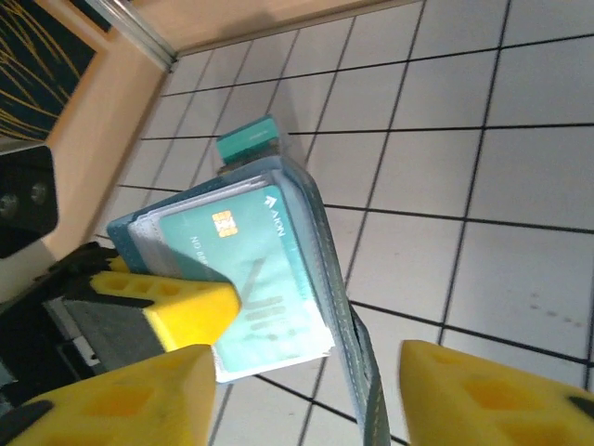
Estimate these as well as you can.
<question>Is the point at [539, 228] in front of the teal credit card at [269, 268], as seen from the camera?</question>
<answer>no</answer>
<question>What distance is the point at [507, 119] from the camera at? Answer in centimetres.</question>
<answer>35.5 centimetres</answer>
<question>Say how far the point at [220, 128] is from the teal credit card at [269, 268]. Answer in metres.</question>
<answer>0.477 metres</answer>
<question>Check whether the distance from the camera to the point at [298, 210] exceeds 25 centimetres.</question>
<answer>no</answer>
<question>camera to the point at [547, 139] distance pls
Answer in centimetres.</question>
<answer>32.9 centimetres</answer>
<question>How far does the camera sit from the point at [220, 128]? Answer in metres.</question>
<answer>0.588 metres</answer>
